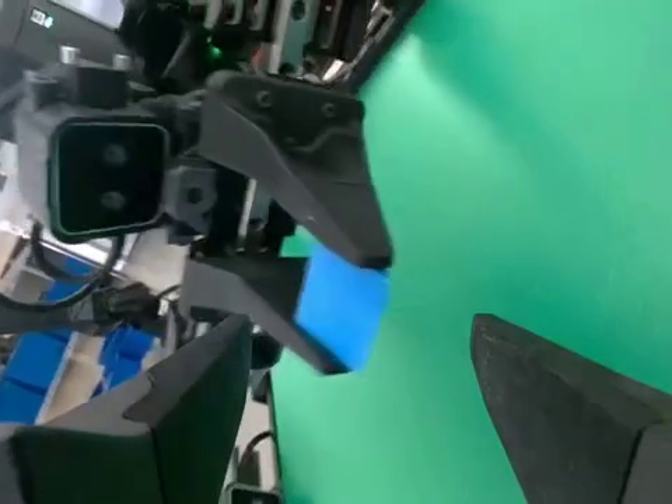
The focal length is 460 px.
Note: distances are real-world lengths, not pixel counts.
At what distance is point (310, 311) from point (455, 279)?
0.175 metres

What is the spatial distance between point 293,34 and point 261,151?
0.185ft

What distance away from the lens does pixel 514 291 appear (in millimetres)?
245

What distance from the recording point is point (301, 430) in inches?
13.49

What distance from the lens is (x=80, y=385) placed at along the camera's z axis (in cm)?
331.3

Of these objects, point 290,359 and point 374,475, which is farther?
point 290,359

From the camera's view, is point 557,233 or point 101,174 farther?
point 557,233

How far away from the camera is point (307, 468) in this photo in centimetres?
31.8

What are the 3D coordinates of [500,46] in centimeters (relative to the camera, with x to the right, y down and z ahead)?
(12.6, -15.7, 35.3)

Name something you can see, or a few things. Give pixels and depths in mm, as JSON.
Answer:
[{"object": "cube", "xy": [339, 311], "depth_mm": 124}]

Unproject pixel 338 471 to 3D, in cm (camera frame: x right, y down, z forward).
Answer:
(0.1, 14.2, 29.2)

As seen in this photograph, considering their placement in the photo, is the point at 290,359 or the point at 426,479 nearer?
the point at 426,479

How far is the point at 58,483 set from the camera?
39 mm

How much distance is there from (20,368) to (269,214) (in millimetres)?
3619

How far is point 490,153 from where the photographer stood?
1.015ft

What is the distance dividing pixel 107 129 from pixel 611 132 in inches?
9.41

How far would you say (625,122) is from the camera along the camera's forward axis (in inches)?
9.31

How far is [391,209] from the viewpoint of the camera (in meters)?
0.378
